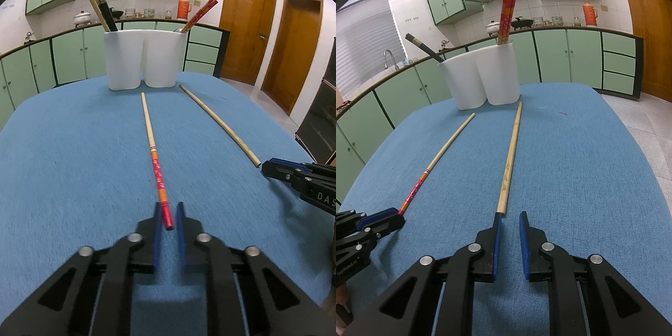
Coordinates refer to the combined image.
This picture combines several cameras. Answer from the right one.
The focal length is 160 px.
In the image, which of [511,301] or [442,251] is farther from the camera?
[442,251]

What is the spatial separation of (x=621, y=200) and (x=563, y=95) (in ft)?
0.814

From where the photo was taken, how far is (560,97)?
10.93 inches

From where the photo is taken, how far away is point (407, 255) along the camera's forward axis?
11.9cm

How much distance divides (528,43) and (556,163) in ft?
5.985

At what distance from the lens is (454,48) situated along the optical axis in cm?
150.1

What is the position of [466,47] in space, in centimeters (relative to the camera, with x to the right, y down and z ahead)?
(-51.7, -162.2, 161.8)

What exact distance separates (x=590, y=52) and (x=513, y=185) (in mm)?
1756

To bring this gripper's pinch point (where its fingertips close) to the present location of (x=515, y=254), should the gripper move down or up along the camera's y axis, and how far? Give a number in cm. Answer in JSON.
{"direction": "down", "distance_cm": 2.2}

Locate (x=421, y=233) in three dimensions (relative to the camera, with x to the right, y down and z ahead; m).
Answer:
(-0.084, 0.065, 0.135)

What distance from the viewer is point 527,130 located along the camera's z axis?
0.215 m

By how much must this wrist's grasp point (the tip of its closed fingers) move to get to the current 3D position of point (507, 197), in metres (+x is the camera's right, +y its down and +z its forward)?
(-0.003, -0.016, 0.016)

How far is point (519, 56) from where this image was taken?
1516 millimetres

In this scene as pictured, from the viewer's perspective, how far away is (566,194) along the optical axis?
0.131m

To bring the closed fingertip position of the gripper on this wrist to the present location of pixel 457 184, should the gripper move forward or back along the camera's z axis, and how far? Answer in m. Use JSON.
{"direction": "forward", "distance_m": 0.045}

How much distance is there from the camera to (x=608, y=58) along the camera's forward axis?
1.043 m

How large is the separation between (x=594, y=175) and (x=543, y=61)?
180.5 centimetres

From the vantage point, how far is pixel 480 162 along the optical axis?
190 mm

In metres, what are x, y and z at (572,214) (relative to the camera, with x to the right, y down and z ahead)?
(0.056, 0.037, 0.117)

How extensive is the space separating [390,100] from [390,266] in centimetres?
148.9

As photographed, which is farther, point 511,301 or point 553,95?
point 553,95

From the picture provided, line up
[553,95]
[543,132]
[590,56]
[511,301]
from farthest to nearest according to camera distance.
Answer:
[590,56] > [553,95] > [543,132] > [511,301]

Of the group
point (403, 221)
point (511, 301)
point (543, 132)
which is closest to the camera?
point (511, 301)

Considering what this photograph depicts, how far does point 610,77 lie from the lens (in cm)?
117.9

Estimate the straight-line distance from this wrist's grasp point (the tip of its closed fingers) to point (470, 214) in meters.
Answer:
0.040

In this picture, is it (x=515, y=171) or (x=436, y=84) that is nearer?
(x=515, y=171)
